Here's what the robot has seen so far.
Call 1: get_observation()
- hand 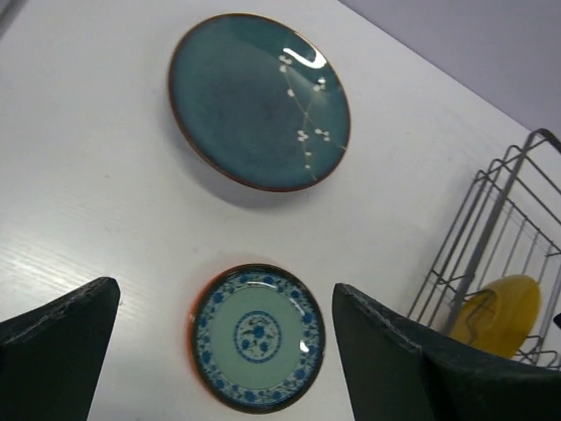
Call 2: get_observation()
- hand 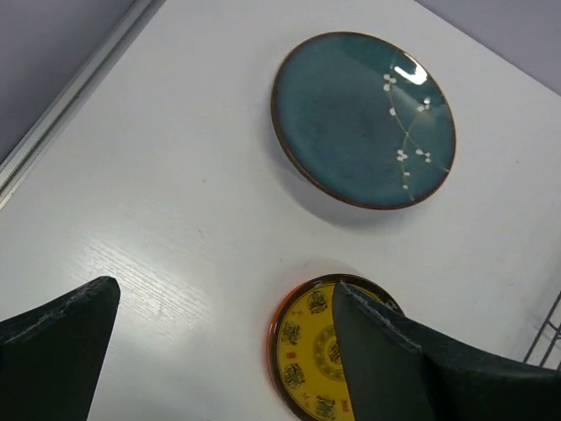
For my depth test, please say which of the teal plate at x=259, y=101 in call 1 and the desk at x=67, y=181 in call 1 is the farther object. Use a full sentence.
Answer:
In terms of distance to the camera, between the teal plate at x=259, y=101 in call 1 and the desk at x=67, y=181 in call 1 the larger belongs to the teal plate.
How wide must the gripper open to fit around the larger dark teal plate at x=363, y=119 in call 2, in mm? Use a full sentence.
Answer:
The true width of the larger dark teal plate at x=363, y=119 in call 2 is 210 millimetres.
